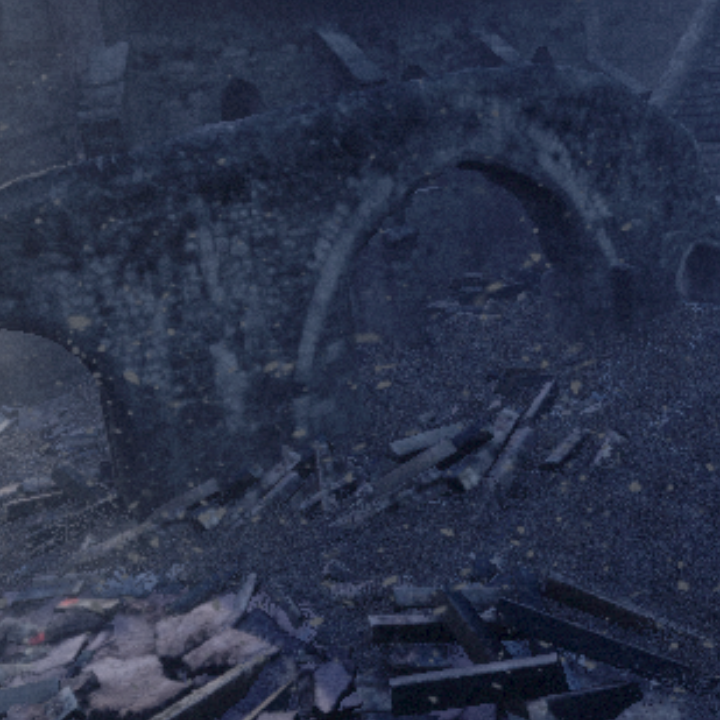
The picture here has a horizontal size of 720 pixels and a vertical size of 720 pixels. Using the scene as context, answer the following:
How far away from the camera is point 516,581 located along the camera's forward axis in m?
6.96

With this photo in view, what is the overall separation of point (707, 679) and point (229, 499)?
16.5ft

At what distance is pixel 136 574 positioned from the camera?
8171 mm

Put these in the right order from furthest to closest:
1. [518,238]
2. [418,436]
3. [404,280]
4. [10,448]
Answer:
[518,238] > [404,280] > [10,448] > [418,436]

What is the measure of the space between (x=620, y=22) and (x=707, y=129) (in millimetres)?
5044

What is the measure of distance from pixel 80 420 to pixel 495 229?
33.1ft

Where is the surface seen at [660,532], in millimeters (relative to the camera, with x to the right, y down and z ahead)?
(2734, 1517, 7780)

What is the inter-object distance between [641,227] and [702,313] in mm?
1986

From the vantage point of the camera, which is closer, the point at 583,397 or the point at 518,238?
the point at 583,397

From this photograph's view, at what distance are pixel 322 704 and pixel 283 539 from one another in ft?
6.11

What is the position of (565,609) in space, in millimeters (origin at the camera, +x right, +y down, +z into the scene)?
(1678, 2037, 7098)

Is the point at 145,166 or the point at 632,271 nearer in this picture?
the point at 145,166

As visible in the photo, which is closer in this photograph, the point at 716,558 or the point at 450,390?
the point at 716,558

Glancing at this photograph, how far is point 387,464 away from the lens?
9597 millimetres

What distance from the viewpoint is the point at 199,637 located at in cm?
700

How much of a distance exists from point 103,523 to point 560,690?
197 inches

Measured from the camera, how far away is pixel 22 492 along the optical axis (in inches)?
366

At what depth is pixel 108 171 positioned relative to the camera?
7.66 m

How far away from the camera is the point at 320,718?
619cm

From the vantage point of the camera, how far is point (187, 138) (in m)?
8.31

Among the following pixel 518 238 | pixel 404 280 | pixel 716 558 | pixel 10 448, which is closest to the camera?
pixel 716 558

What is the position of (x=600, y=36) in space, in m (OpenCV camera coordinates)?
(6.14, -8.39, 19.02)

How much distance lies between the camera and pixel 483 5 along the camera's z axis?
16.2 m
